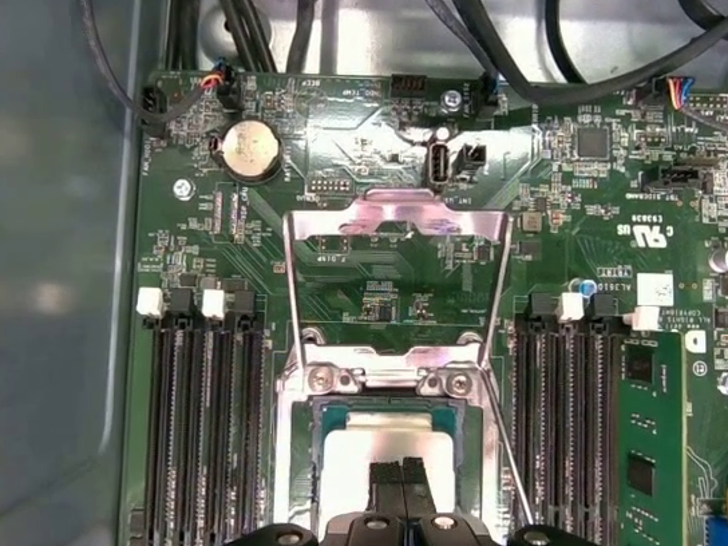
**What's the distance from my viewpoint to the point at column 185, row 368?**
17.9 centimetres

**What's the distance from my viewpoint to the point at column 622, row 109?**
19.2 centimetres

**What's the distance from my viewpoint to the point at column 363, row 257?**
18.7 centimetres

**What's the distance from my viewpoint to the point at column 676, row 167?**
17.9 centimetres

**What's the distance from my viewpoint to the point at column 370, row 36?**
20.7 centimetres

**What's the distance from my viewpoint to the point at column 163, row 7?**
20.5 centimetres

